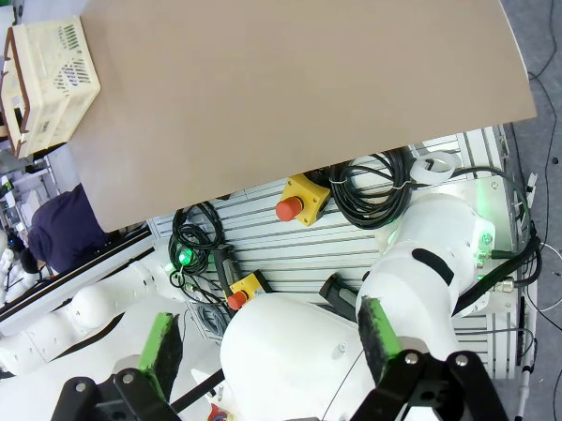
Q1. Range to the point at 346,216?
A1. 0.583 meters.

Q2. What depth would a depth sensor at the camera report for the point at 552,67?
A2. 0.862 meters.

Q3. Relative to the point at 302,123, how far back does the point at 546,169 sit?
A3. 0.551 meters.

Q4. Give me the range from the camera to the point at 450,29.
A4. 0.296 meters.

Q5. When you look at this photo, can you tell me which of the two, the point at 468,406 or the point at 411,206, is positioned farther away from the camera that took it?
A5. The point at 411,206.

